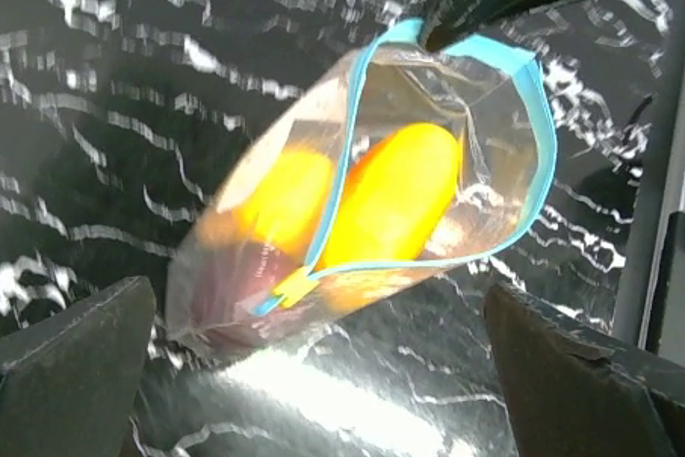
### How far are the pincers' tips from the light-blue zipper?
Roughly 18.2 cm

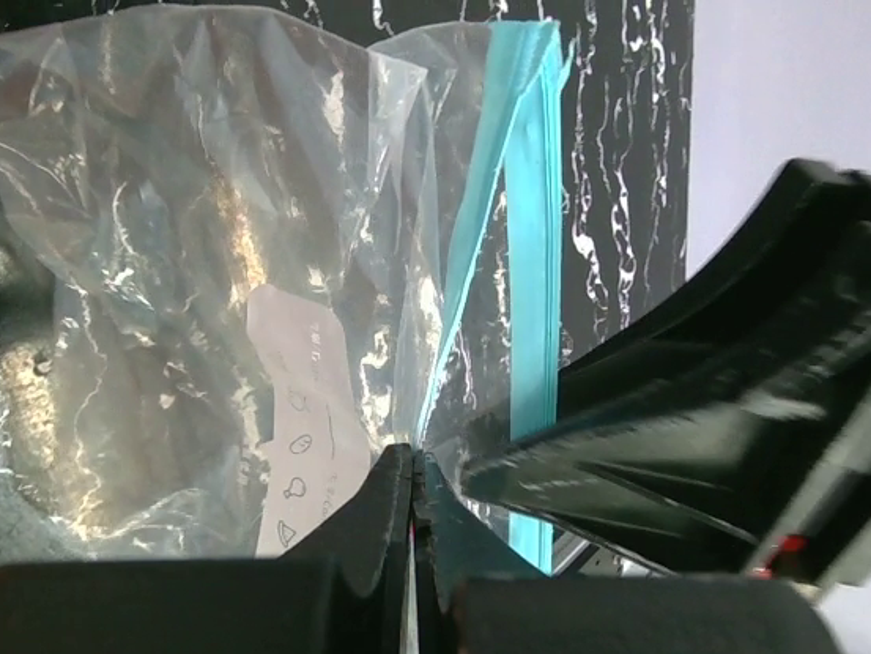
### How far are the pincers' tips from the bag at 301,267?
Roughly 16.7 cm

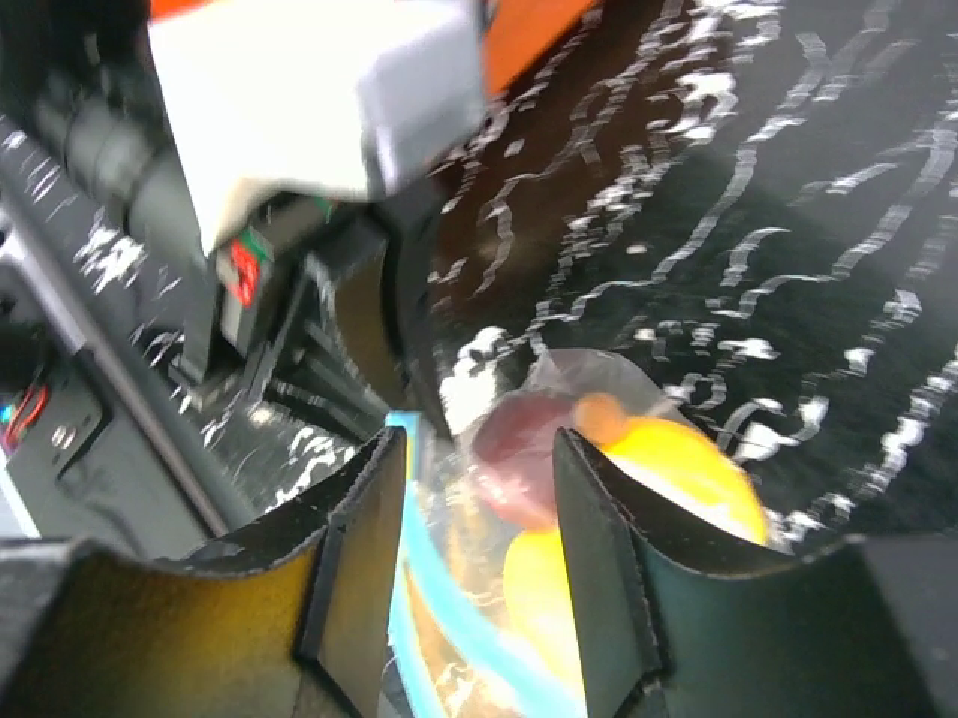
### How far are the pincers' tips from the yellow fruit at 666,455?
Roughly 13.0 cm

